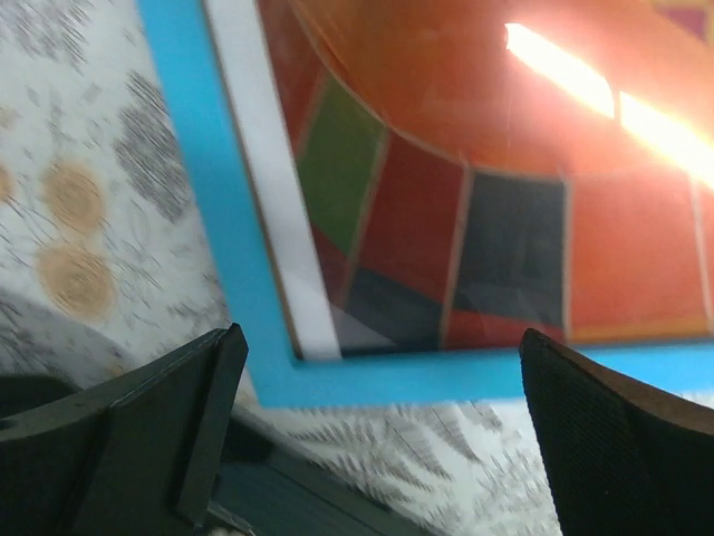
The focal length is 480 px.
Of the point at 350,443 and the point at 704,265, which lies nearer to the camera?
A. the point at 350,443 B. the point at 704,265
B
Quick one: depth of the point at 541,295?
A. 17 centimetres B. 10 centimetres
A
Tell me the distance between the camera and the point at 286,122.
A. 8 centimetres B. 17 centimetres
B
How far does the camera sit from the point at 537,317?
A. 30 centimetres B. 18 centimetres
B
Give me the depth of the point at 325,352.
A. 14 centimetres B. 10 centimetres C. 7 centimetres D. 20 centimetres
D
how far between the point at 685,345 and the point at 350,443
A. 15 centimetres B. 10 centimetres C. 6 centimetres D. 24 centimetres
A
